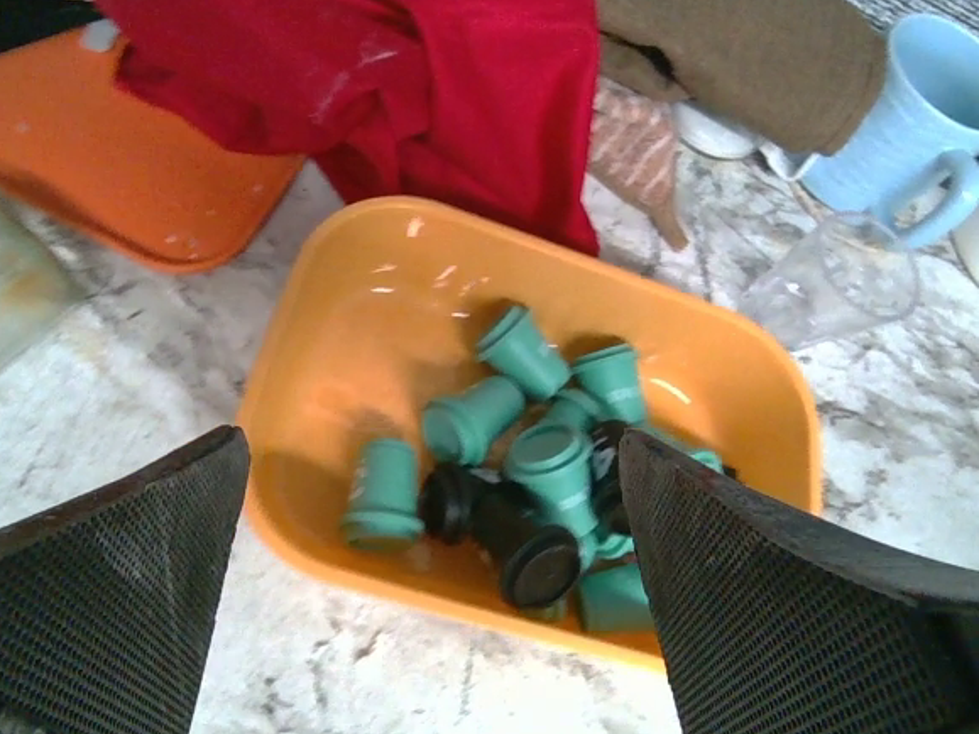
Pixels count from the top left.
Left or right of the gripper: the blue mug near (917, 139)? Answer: right
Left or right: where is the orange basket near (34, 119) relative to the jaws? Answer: left
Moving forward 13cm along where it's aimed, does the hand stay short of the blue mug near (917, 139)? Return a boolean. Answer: True
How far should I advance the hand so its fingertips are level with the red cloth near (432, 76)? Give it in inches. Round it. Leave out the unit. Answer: 8
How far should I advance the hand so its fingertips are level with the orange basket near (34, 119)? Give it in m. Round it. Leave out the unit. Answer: 0.22
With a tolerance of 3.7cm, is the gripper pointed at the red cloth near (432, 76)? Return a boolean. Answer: True
